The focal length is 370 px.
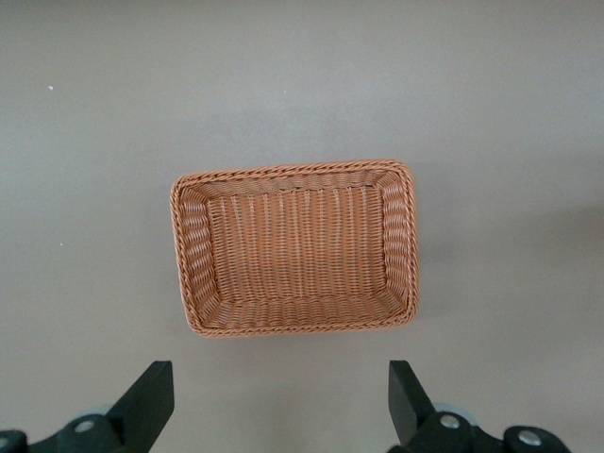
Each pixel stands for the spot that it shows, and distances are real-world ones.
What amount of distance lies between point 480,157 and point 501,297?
0.740 feet

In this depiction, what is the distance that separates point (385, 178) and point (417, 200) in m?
0.068

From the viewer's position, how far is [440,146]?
0.552 metres

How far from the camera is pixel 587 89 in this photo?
53.4cm

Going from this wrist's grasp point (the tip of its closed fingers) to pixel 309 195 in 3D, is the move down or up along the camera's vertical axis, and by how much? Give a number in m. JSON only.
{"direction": "up", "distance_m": 0.116}

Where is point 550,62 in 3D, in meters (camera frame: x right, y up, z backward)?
(0.360, 0.246, -0.530)

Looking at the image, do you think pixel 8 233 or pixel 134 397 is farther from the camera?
pixel 8 233

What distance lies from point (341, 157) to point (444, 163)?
6.23 inches

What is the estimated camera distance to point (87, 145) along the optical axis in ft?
1.852

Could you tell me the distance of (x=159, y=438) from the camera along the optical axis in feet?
2.050

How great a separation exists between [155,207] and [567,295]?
670 millimetres

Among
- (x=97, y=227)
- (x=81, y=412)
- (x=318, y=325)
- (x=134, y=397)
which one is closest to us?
(x=134, y=397)

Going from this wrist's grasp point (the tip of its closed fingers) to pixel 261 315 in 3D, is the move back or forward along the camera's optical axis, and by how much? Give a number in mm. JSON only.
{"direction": "forward", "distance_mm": 403}

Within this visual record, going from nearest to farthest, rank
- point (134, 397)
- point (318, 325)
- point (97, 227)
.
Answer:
point (134, 397) → point (318, 325) → point (97, 227)

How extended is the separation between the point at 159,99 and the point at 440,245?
0.488 meters

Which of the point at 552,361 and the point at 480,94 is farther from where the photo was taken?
the point at 552,361

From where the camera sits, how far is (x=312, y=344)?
23.53 inches

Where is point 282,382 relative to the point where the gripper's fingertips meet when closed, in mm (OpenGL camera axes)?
(-27, -191, -443)

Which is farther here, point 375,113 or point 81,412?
point 81,412

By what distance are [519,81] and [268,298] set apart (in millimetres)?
504

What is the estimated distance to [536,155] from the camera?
0.549 metres

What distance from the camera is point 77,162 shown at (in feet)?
1.864

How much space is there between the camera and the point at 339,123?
552mm

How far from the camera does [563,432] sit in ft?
1.978

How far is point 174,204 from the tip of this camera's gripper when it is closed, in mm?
406

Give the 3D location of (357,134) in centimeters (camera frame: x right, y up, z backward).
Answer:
(7.9, 14.6, -55.4)

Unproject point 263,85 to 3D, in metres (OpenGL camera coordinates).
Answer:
(-0.062, 0.218, -0.546)
